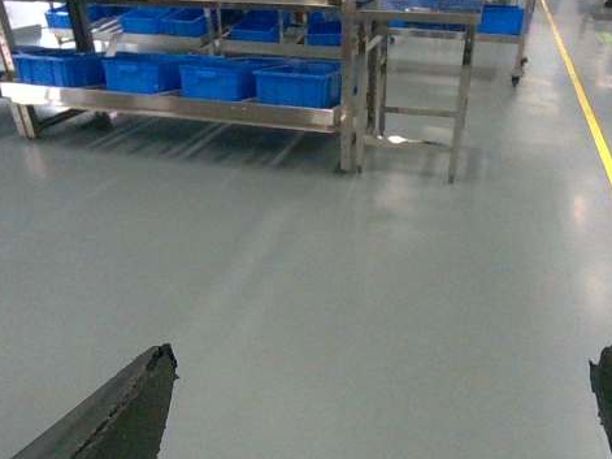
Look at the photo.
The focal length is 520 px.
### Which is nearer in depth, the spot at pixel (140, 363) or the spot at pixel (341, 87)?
The spot at pixel (140, 363)

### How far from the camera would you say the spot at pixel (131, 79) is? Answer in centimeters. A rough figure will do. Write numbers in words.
Two hundred seventy-one centimetres

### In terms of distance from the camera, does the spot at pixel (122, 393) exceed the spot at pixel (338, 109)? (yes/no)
No

